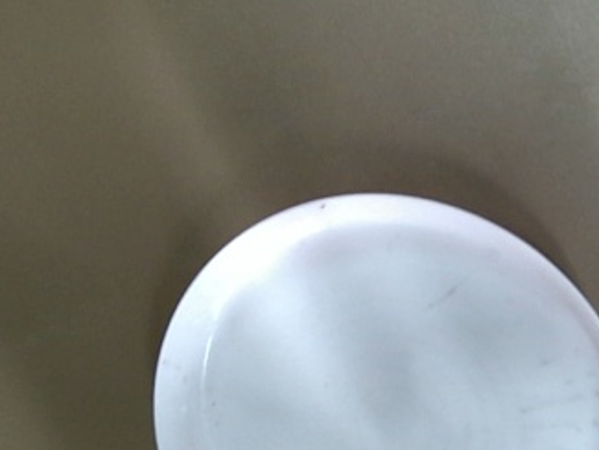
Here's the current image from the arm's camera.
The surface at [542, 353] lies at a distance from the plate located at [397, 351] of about 2.2 inches.
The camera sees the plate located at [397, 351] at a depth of 10.6 inches.
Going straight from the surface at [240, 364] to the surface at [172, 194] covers 2.9 inches.
